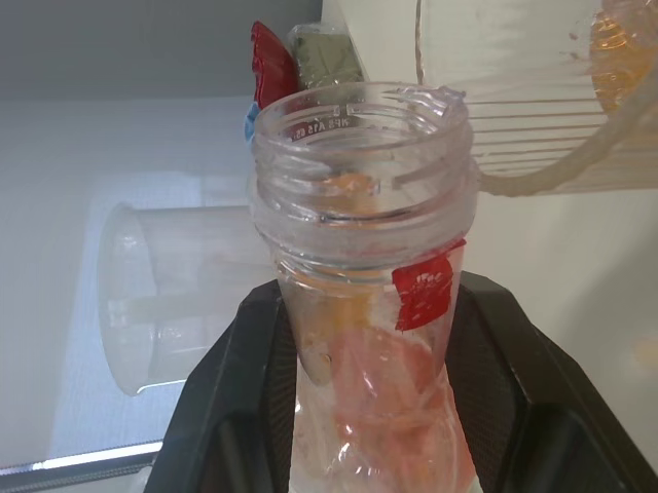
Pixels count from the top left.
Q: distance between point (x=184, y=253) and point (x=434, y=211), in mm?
313 mm
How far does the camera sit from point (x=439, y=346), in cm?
7.5 cm
